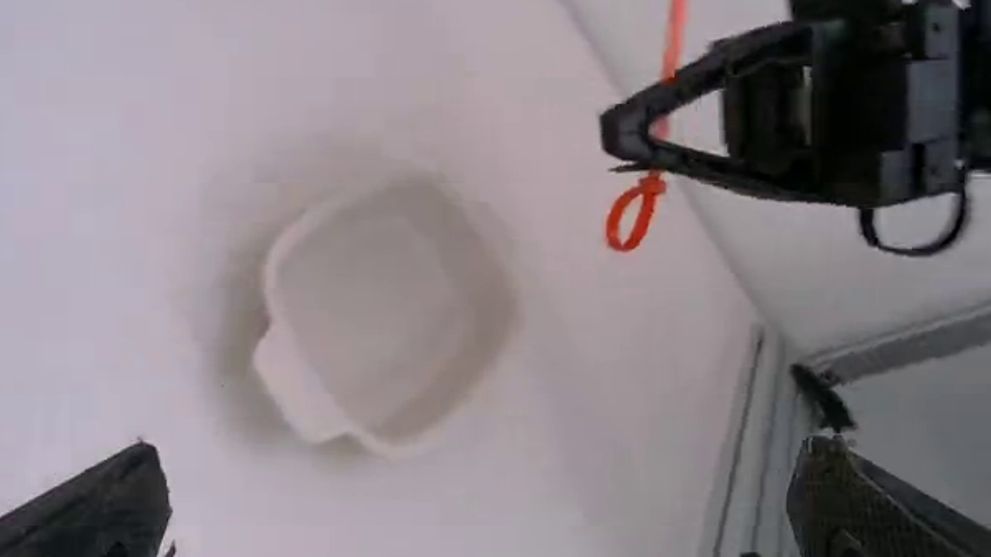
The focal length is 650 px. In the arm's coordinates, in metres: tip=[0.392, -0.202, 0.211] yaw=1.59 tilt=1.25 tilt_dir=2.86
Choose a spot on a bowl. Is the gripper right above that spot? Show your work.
Bowl: pixel (385, 310)
Going straight down, the gripper lands: below the image
Error right in the image ≈ 0.127 m
Error up in the image ≈ 0.195 m
Image right, in the arm's axes = (cos(yaw), sin(yaw)) = (cos(1.59), sin(1.59)) = (-0.019, 1.000)
Image up, in the arm's axes = (-sin(yaw), cos(yaw)) = (-1.000, -0.019)
Move = error right × image right + error up × image up = 0.127 × (-0.019, 1.000) + 0.195 × (-1.000, -0.019) = (-0.197, 0.123) m
Goal = tip + move = (0.392, -0.202) + (-0.197, 0.123) = (0.195, -0.079) m
Distance to move = √((-0.197)² + 0.123²) = 0.232 m
Lined up (within 0.02 m)? 0.232 ≥ 0.02, so no
